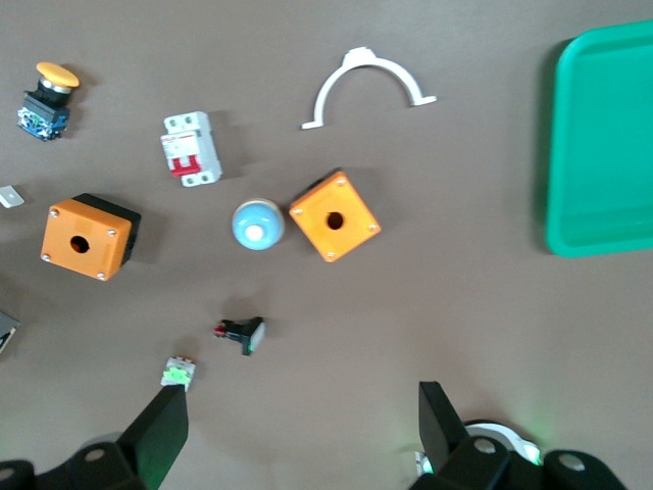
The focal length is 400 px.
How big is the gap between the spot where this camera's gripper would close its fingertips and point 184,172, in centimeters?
32.3

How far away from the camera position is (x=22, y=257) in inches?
20.64

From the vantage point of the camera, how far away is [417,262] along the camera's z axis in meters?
0.54

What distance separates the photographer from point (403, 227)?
51.7 cm

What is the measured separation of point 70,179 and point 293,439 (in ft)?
1.66

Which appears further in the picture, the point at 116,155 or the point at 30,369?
the point at 30,369

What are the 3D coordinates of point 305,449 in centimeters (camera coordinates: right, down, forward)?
(-3.9, 33.9, 65.5)

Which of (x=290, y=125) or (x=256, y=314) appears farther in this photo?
(x=256, y=314)

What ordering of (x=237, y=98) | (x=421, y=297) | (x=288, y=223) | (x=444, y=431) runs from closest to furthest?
1. (x=444, y=431)
2. (x=237, y=98)
3. (x=288, y=223)
4. (x=421, y=297)

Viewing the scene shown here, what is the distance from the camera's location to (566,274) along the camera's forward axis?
0.55 meters

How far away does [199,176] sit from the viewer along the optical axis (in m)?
0.44

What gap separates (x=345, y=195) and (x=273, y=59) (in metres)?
0.17

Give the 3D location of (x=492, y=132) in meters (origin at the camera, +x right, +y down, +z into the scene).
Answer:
(0.197, -0.138, 0.474)

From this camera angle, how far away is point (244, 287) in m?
0.54

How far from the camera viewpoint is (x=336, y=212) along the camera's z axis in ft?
1.48

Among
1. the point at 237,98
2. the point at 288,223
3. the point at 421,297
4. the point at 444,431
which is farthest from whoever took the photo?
the point at 421,297

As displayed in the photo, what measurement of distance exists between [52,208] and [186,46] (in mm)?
234

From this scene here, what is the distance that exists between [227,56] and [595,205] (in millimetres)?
491

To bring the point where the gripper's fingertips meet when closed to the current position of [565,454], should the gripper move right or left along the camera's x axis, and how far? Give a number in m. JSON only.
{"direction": "right", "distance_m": 0.070}

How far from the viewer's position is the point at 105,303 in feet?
1.81

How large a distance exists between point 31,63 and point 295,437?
623 mm

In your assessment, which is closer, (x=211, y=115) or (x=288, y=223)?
(x=211, y=115)

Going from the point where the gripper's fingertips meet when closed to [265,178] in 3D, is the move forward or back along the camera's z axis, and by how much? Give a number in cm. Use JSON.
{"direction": "forward", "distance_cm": 32.7}

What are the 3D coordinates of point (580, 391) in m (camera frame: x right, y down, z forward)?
(0.398, 0.230, 0.620)

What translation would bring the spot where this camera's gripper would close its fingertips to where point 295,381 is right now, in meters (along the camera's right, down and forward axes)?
(-0.041, 0.146, 0.439)

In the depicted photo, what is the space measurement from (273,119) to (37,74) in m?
0.27

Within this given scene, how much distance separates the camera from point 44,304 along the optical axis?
0.55 m
